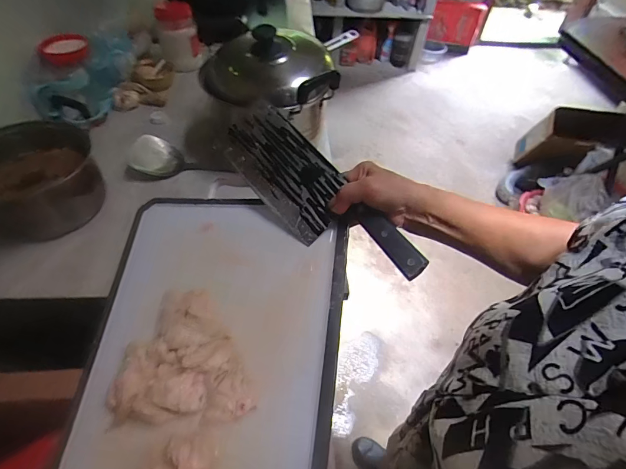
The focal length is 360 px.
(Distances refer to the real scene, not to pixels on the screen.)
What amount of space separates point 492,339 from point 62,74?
2.867 feet

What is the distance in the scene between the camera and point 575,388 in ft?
0.625

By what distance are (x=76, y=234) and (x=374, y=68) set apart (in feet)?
7.581

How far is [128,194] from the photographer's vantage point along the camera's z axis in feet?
2.124

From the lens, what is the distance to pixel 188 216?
48.4cm

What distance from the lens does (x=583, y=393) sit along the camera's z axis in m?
0.186

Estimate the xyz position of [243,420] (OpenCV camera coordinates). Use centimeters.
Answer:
(-6.9, 18.4, 35.9)

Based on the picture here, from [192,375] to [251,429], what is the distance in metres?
0.086

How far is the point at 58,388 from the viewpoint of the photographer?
0.434m

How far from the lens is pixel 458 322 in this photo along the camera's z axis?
140.6 cm

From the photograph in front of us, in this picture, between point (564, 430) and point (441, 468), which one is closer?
point (564, 430)

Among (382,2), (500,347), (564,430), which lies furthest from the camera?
(382,2)

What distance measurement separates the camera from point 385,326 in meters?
1.329

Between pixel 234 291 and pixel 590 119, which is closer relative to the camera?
pixel 234 291

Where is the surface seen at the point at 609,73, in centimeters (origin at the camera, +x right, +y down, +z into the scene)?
(101.6, -55.3, 124.2)

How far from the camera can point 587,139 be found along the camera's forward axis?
1608mm

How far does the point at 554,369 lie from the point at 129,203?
65.5 centimetres

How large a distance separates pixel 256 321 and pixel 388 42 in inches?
94.71

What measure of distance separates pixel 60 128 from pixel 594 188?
5.542 ft

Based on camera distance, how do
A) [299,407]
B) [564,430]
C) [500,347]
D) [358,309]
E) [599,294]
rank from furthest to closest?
[358,309]
[299,407]
[500,347]
[599,294]
[564,430]

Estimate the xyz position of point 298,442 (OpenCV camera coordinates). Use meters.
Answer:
(-0.014, 0.204, 0.356)

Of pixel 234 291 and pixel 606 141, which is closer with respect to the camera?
pixel 234 291

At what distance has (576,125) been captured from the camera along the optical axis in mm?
1570
